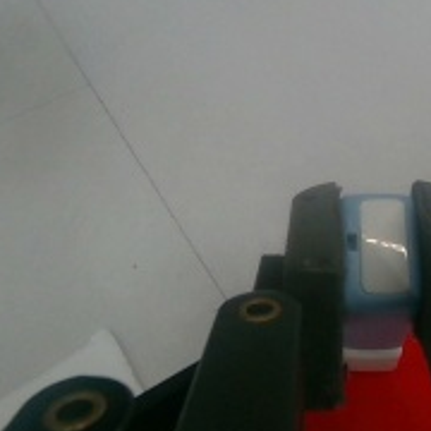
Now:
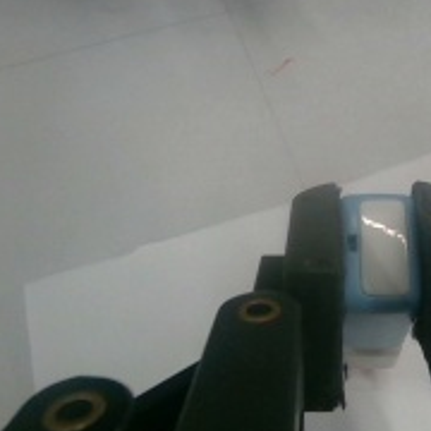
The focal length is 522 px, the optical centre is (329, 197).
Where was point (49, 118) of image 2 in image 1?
out of view
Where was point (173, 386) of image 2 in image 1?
on the gripper
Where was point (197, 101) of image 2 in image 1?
out of view
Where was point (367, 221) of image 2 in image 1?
moved
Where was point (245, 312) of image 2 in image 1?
on the gripper
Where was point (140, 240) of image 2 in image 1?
out of view
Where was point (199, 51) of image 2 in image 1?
out of view
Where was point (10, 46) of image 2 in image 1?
out of view
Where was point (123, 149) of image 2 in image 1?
out of view
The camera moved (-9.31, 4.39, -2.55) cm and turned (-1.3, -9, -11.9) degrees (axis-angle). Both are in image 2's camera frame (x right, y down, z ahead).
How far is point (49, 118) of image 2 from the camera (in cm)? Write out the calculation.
Match in image 1: out of view, so can't triangulate
Depth by eye ≈ 19.3 cm
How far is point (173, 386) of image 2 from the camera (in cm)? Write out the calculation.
Match in image 1: it moves with the camera, so can't triangulate
Depth by eye ≈ 6.8 cm
